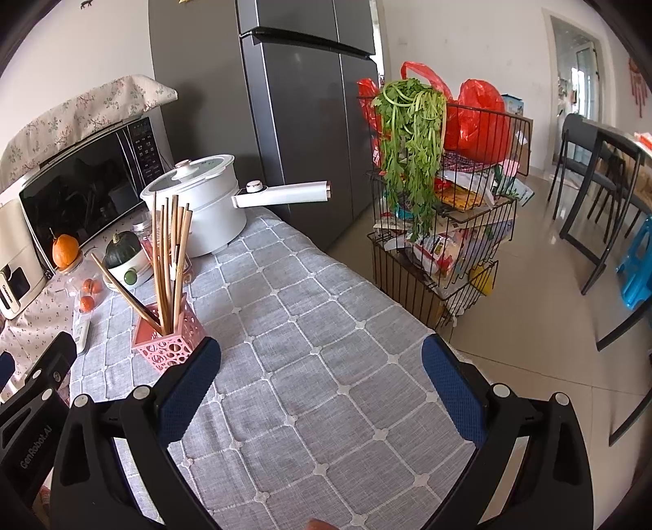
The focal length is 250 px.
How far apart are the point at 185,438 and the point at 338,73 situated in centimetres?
105.8

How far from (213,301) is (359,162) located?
34.23 inches

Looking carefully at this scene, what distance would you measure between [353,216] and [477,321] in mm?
684

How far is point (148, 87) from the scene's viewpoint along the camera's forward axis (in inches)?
16.61

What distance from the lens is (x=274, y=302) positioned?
0.400 metres

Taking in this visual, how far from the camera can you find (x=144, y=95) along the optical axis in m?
0.428

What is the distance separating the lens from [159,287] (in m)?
0.264

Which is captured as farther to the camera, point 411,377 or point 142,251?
point 142,251

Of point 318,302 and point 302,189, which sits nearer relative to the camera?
point 318,302

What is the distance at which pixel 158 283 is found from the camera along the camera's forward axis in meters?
0.264

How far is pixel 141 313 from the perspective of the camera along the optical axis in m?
0.263

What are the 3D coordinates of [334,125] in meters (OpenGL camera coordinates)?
(0.046, 0.503, -0.777)

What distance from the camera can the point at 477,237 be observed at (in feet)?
1.506

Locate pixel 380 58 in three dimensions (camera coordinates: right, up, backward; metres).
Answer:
(0.597, 2.141, -1.822)

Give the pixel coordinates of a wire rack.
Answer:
(448, 228)

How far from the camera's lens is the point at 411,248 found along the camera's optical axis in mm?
551

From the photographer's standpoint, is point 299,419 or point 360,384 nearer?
point 299,419

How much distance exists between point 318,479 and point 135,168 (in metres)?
0.796
